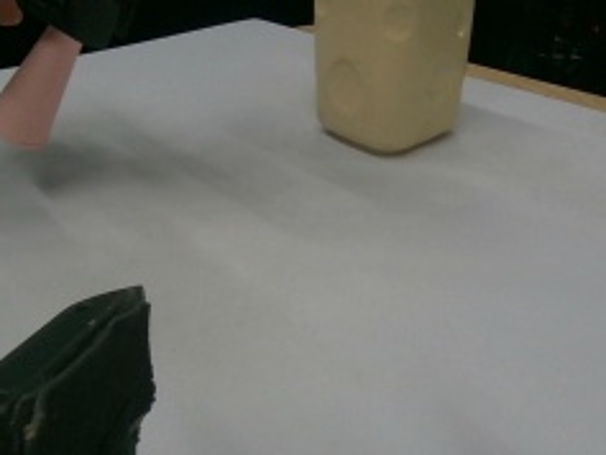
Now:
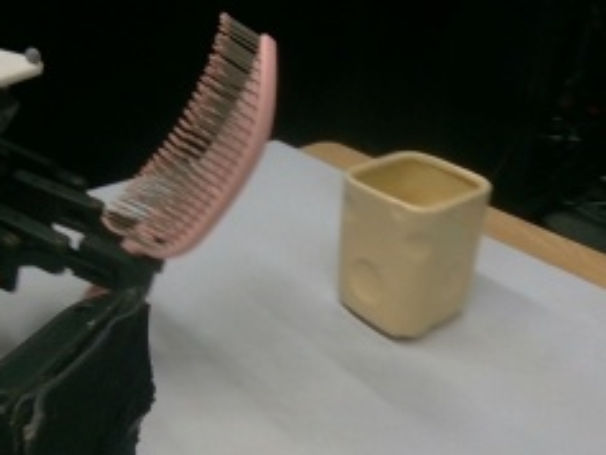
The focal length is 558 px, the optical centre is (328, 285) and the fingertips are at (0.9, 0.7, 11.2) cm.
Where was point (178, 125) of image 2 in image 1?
out of view
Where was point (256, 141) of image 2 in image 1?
out of view
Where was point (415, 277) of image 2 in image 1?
[398, 63]
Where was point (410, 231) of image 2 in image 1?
[389, 4]
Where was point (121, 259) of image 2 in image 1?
out of view
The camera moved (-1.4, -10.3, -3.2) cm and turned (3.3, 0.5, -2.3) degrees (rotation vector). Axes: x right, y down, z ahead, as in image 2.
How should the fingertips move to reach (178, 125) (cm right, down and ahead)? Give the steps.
Same point in image 1: out of view, so can't triangulate
Depth ≈ 27.4 cm
Right of the camera = (x - centre x) · depth / focal length = (178 - 328) · 27.4 / 558 = -7.4 cm
Down from the camera = (y - centre y) · depth / focal length = (125 - 285) · 27.4 / 558 = -7.9 cm
Offset = (right, down, depth) - fingertips = (-7.4, -7.9, 27.4) - (0.9, 0.7, 11.2) = (-8.3, -8.6, 16.2) cm
If I closed now, would that point be between the fingertips? no
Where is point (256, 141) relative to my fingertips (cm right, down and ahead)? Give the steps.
Same point in image 1: out of view, so can't triangulate
Depth ≈ 23.9 cm
Right of the camera = (x - centre x) · depth / focal length = (256 - 328) · 23.9 / 558 = -3.1 cm
Down from the camera = (y - centre y) · depth / focal length = (141 - 285) · 23.9 / 558 = -6.2 cm
Offset = (right, down, depth) - fingertips = (-3.1, -6.2, 23.9) - (0.9, 0.7, 11.2) = (-4.0, -6.9, 12.7) cm
If I closed now, would that point be between the fingertips? no
